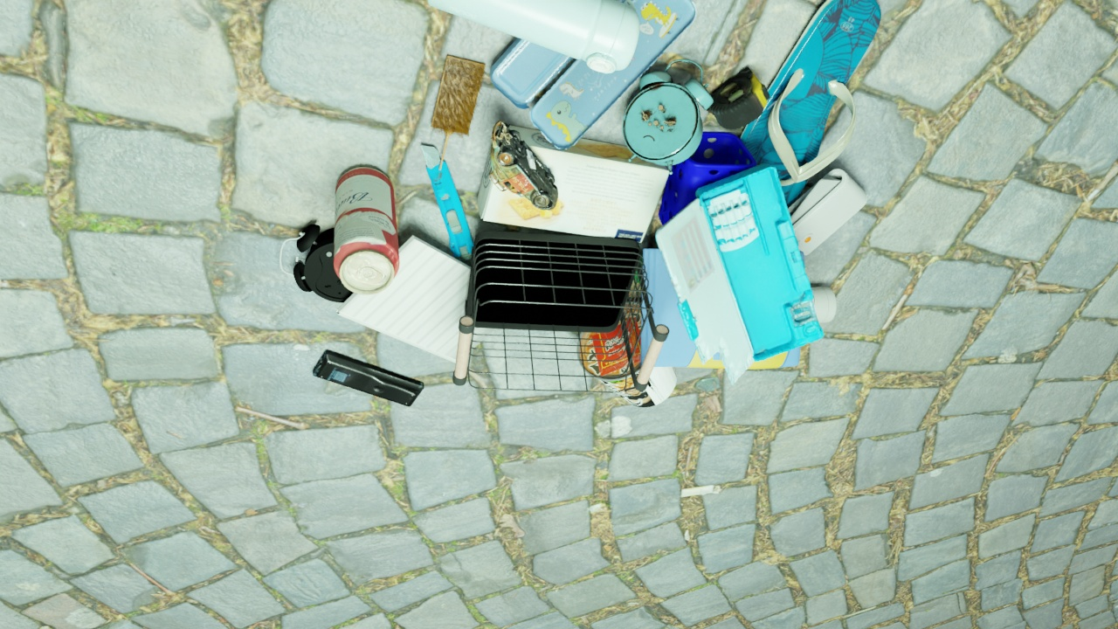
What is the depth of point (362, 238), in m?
0.84
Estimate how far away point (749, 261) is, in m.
0.90
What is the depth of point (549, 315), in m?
0.91
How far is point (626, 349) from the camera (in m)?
1.06
